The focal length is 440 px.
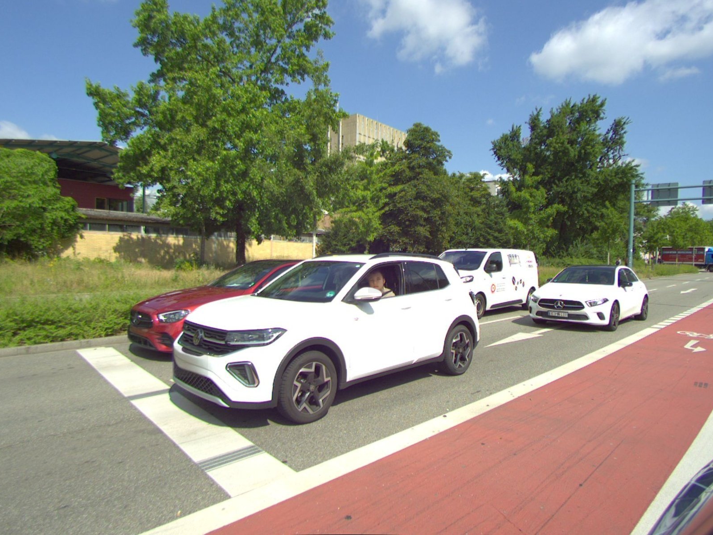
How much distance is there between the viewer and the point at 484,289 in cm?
1175

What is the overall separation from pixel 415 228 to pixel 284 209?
17.3 meters

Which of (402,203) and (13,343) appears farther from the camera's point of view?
(402,203)

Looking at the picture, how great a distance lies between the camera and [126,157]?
915 inches

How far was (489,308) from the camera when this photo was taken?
12092 mm

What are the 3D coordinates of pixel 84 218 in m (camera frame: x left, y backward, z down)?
(15.43, -24.75, -2.70)

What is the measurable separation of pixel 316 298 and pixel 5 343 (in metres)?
5.68

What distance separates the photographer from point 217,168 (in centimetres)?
1611

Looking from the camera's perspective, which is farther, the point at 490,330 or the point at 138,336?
the point at 490,330

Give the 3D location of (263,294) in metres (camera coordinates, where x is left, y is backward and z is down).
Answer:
(1.02, -4.85, 0.29)

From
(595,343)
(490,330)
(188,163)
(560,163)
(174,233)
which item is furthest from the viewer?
(560,163)

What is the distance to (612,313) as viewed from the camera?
31.6 feet

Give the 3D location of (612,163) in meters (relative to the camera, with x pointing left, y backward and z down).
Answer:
(-29.16, -50.93, -11.41)

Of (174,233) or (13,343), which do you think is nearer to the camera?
(13,343)

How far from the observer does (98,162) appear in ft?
148

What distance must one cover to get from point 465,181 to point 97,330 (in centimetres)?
4872

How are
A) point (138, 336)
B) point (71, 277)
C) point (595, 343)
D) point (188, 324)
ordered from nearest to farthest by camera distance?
point (188, 324)
point (138, 336)
point (595, 343)
point (71, 277)

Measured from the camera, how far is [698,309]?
13944mm

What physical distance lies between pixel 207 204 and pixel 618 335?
1363cm

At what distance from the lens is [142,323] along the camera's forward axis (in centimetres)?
663

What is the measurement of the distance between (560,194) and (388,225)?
937 inches

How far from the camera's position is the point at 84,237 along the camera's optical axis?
24.8 meters

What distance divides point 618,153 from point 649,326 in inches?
1898
